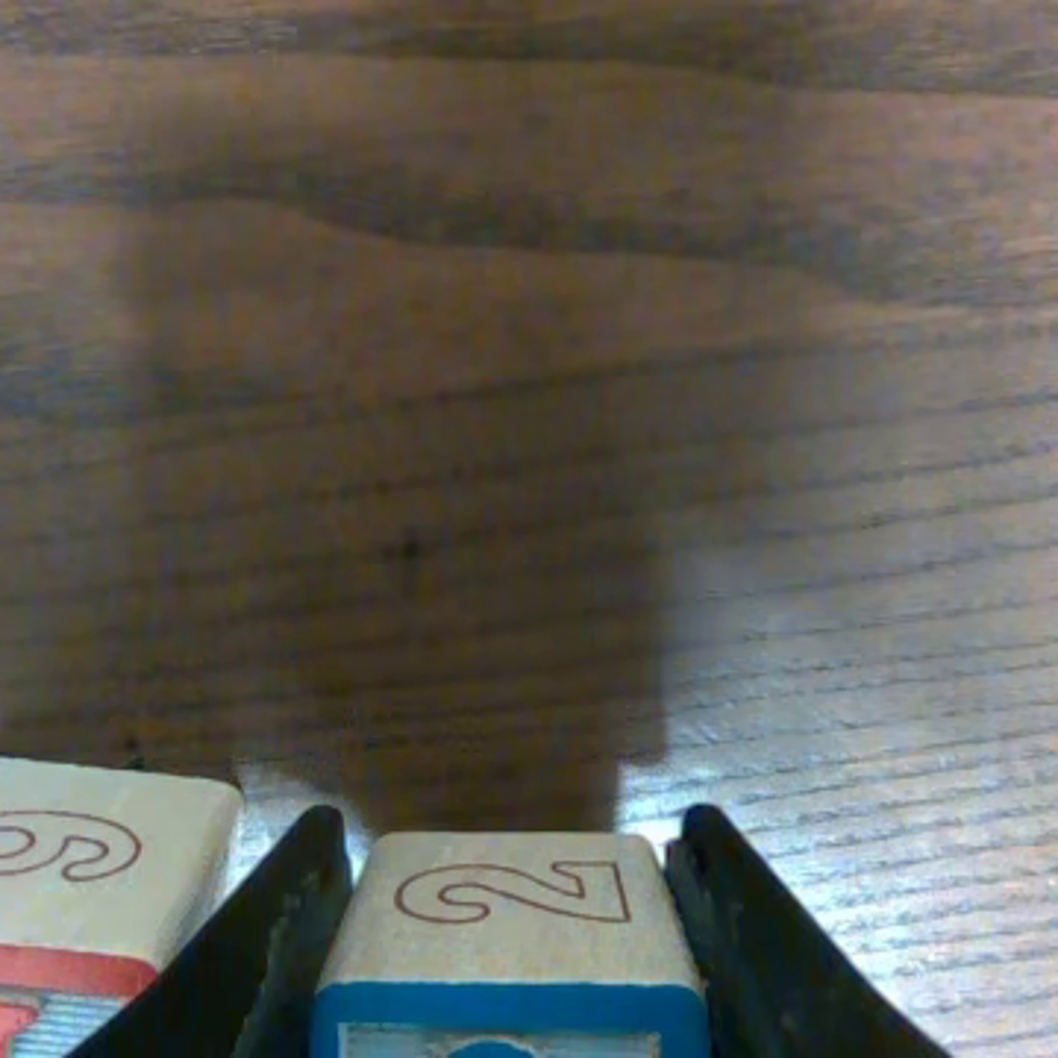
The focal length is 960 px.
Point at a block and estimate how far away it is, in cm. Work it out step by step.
Pixel: (506, 956)
Opposite edges: (333, 946), (686, 946)
Apparent size = 686 - 333 = 353 px
Physical size ≈ 2.8 cm
Distance = focal length * physical size / apparent size = 960 * 2.8 / 353 = 7.6 cm
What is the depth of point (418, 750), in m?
0.106
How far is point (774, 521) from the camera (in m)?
0.102
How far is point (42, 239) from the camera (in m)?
0.093
